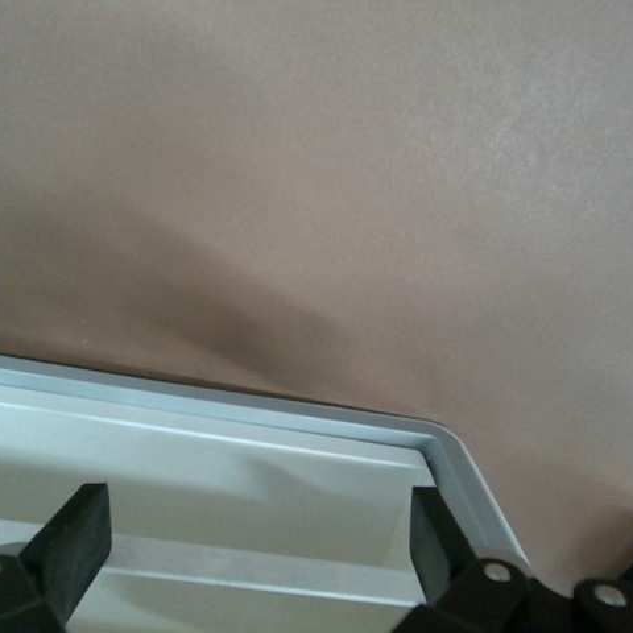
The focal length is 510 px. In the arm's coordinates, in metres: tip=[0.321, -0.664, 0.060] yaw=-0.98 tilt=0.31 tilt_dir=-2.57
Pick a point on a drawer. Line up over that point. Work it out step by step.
Drawer: pixel (197, 441)
Where the gripper would land: (260, 515)
Offset right in the picture ≈ -0.028 m
Offset up in the picture ≈ -0.002 m
Picture right, in the arm's axes = (cos(yaw), sin(yaw)) = (cos(-0.98), sin(-0.98)) = (0.557, -0.830)
Picture up, in the arm's axes = (-sin(yaw), cos(yaw)) = (0.830, 0.557)
Move = offset right × picture right + offset up × picture up = -0.028 × (0.557, -0.830) + (-0.002) × (0.830, 0.557) = (-0.017, 0.022) m
New position = tip + move = (0.321, -0.664) + (-0.017, 0.022) = (0.304, -0.642) m
Distance to move = √((-0.017)² + 0.022²) = 0.028 m
Lined up already (within 0.02 m)? 0.028 ≥ 0.02, so no
